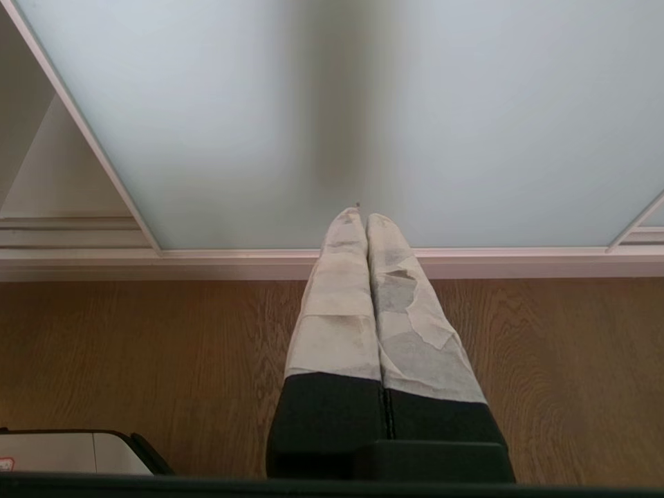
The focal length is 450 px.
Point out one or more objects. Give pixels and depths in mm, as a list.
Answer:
- pale casing [15,453]: 469 mm

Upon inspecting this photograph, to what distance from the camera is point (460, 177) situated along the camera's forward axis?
65.9cm

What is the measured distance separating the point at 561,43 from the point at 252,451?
70.9 centimetres

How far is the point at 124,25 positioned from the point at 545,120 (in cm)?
50.5

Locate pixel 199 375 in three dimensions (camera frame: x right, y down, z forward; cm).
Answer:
(-23.6, 22.6, 78.5)

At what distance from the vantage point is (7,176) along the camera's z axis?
0.873 metres

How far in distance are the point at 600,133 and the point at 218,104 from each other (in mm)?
498

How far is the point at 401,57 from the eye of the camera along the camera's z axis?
0.490 m

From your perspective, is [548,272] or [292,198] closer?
[292,198]

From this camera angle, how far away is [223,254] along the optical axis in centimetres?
82.8

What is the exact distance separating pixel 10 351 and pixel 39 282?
143 millimetres

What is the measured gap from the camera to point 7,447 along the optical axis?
1.548 ft

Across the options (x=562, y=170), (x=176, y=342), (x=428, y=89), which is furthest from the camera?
(x=176, y=342)

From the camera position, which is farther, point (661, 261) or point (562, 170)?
point (661, 261)

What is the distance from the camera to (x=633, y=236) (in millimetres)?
843

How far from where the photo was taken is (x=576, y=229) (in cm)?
79.1

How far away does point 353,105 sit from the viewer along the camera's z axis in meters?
0.544

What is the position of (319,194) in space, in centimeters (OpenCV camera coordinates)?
(-1.9, -8.4, 68.7)
